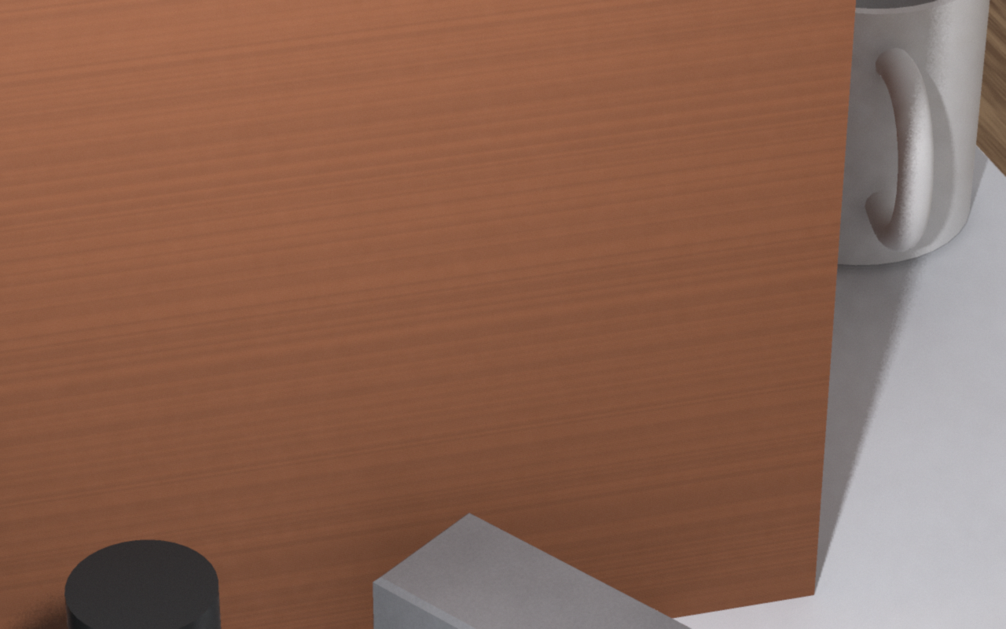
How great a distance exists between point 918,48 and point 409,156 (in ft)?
0.780

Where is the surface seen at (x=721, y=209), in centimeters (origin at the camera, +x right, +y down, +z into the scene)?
(5.1, -2.5, 80.1)

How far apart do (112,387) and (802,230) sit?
0.547 feet

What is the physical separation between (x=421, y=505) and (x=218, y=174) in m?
0.111

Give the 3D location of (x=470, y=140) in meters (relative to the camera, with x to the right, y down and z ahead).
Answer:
(-0.007, -0.039, 0.773)

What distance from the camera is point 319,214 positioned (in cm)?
77.4

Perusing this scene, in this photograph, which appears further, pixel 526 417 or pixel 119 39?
pixel 526 417

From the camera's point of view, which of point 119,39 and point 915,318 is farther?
point 915,318

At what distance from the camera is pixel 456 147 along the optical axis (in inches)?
30.43

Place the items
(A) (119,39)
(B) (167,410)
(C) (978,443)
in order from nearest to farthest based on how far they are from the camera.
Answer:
(A) (119,39)
(B) (167,410)
(C) (978,443)

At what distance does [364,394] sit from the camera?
80.5 cm

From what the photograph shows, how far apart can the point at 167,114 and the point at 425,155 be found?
6.1 centimetres

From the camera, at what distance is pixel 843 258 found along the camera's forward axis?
0.999 m

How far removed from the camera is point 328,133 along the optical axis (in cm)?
76.2

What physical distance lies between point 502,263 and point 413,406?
4.3 centimetres

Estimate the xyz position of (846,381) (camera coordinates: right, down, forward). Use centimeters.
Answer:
(9.6, 1.9, 95.4)

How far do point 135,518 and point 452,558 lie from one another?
7.6 centimetres

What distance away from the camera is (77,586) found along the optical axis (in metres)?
0.668

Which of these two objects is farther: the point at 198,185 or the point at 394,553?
the point at 394,553

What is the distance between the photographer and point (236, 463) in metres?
0.807

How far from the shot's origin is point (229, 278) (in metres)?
0.777

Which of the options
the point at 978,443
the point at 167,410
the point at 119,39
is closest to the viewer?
the point at 119,39

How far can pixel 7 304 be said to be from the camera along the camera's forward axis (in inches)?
30.15
